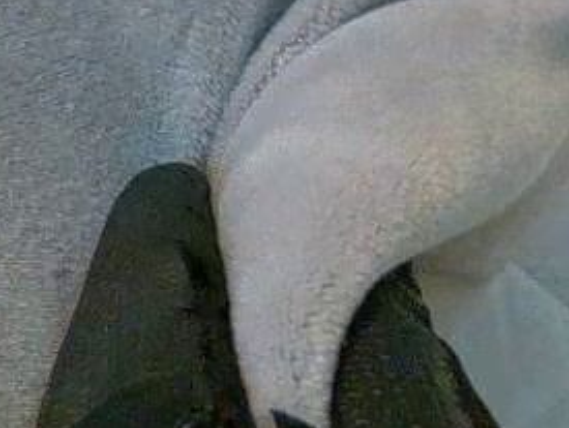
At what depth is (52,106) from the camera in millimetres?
94

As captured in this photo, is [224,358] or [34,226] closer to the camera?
[224,358]

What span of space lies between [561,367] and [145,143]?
183 millimetres

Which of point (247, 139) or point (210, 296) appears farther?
point (247, 139)

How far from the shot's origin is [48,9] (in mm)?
96

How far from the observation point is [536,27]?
10.1 centimetres

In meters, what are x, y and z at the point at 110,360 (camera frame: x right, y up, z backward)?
(-0.013, -0.011, -0.064)

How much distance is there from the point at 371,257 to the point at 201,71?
4.0 centimetres

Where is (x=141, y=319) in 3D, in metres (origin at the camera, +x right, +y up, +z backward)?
(-0.011, -0.008, -0.066)

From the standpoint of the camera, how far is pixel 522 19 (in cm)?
10.0

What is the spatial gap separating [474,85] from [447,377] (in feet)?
0.114

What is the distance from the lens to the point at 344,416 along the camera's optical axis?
0.208 ft

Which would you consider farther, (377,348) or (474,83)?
(474,83)

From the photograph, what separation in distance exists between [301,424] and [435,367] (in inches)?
0.46

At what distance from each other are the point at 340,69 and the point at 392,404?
0.040 m

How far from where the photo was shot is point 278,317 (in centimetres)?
6.6

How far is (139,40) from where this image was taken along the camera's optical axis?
9.9 cm

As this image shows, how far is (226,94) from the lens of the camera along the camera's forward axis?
0.325 feet

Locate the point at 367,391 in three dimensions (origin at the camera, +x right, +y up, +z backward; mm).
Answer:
(6, -13, -64)

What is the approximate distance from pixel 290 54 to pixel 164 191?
2.5 cm

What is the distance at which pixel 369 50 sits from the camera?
92 millimetres
